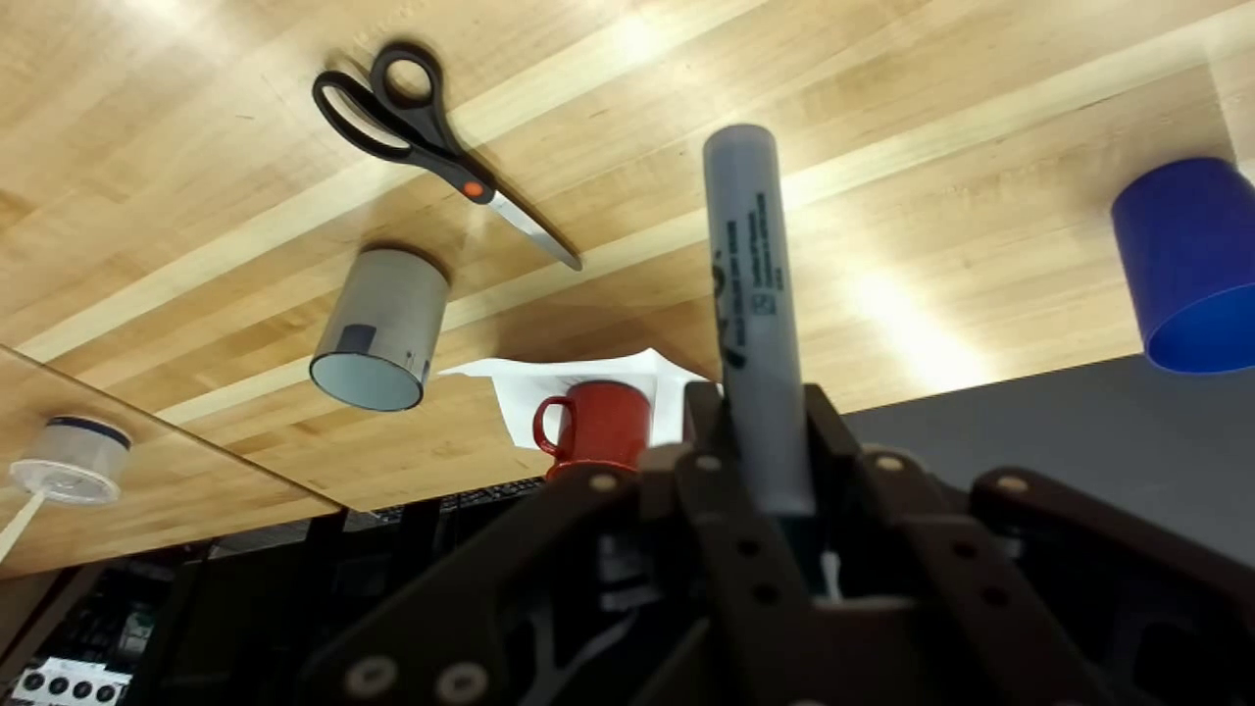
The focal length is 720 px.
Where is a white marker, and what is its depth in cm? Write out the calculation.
Pixel: (752, 283)
Opposite edges: (718, 333), (795, 325)
Span in pixels = √((795 - 718)² + (333 - 325)²) = 77 px
Physical span ≈ 1.7 cm
Distance = focal length · physical span / span in pixels = 720 · 1.7 / 77 = 15.9 cm
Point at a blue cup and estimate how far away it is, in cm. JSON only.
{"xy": [1181, 244], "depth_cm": 36.6}
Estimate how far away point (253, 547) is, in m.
1.859
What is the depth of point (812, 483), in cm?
14.6
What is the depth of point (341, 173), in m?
0.444
